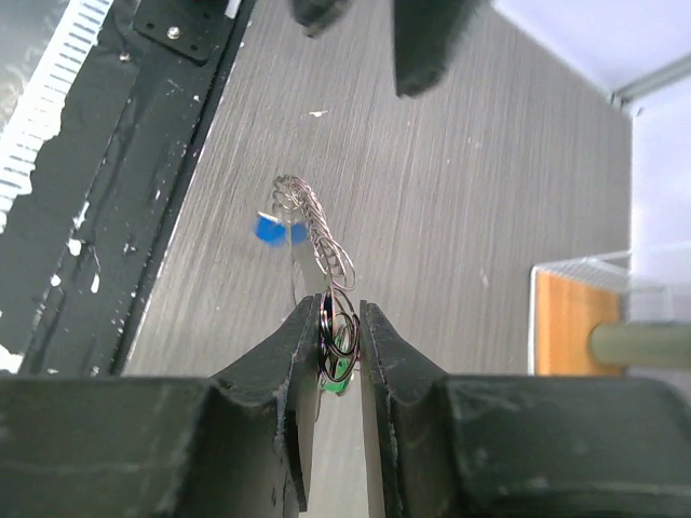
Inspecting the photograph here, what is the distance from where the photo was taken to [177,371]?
35.8 centimetres

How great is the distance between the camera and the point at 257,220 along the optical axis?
413 mm

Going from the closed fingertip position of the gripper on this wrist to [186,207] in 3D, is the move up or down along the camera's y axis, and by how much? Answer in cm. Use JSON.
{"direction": "up", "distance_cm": 6.4}

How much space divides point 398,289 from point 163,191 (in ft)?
0.863

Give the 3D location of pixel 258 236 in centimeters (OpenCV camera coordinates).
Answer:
(-8.6, -2.1, 41.1)

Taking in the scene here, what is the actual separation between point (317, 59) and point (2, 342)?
0.400m

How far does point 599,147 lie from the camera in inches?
28.68

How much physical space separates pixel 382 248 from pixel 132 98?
0.938ft

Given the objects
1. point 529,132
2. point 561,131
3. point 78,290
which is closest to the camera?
point 78,290

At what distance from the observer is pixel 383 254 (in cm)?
47.7

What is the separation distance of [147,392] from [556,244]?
2.230 ft

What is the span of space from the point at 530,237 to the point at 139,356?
20.27 inches

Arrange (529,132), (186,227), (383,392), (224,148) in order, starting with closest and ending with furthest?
1. (383,392)
2. (186,227)
3. (224,148)
4. (529,132)

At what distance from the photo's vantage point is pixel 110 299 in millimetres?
342

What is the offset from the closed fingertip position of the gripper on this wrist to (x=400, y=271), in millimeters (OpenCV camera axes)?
(63, -3, 335)

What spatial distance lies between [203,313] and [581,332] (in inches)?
20.42

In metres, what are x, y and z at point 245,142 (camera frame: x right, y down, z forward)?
(-0.101, -0.115, 0.420)

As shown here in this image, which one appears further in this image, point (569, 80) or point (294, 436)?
point (569, 80)

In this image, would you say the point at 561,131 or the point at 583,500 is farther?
the point at 561,131

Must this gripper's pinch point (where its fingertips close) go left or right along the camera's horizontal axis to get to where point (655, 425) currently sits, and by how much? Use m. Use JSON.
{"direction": "right", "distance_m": 0.027}

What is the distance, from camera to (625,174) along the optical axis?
756mm

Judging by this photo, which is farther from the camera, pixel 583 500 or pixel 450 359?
pixel 450 359

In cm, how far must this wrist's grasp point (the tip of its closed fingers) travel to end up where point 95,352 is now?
27.3

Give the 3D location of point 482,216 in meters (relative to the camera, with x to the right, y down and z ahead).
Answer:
(0.179, -0.056, 0.561)

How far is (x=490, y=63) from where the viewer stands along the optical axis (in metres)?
0.623

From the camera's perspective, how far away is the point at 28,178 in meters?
0.328

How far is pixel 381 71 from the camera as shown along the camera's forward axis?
0.519m
